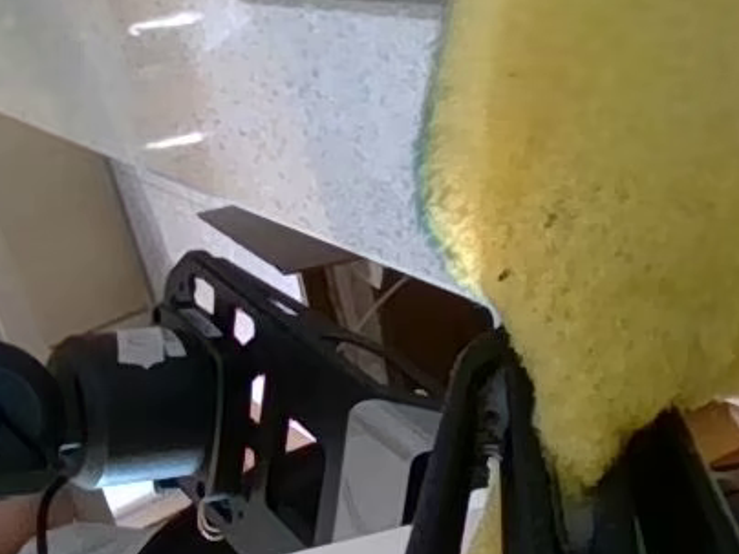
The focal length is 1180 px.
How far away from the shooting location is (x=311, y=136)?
1.582 feet

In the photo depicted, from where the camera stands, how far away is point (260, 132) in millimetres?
524

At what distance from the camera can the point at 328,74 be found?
1.478 feet

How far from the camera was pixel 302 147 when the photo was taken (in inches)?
19.37

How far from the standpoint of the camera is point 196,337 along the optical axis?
2.218ft

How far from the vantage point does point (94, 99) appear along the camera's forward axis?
712 millimetres

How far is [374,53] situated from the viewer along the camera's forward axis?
16.36 inches

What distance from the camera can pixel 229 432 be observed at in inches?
26.14
